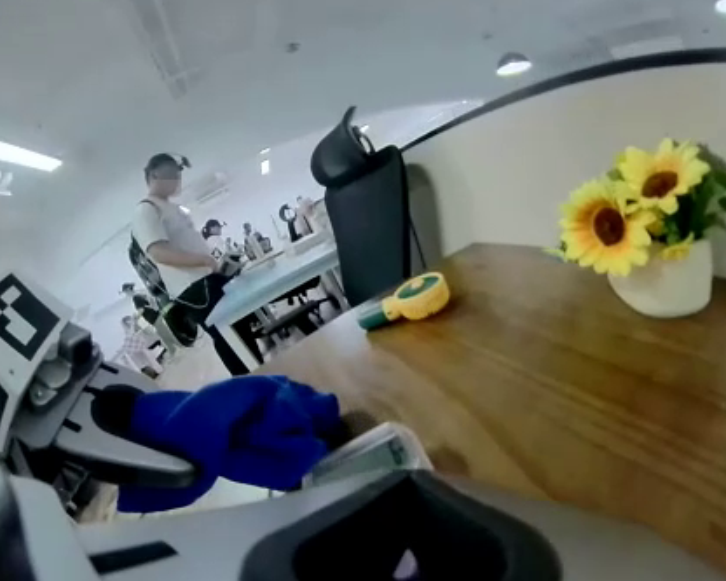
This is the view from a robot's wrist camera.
### farther from camera: the point at 604,494 than the point at 217,211?
[A] Yes
[B] No
B

### what is distance of the point at 323,166 to the camera
[A] 86.0 cm
[B] 20.6 cm
[C] 10.1 cm
[D] 42.1 cm
A

### how far apart the point at 386,126 and the point at 217,211
[A] 294.2 cm
[B] 79.8 cm
[C] 153.2 cm
A

### Is the point at 234,210 less than 800 cm from the camera?
[A] No
[B] Yes
B

### delta depth the point at 386,126 vs the point at 431,135?
[A] 352.3 cm
[B] 203.5 cm
[C] 117.6 cm
[D] 609.8 cm
A

### Please tell me the depth of the point at 627,332 as seen from the camera.
[A] 8.0 cm
[B] 1.7 cm
[C] 17.4 cm
[D] 3.7 cm
C

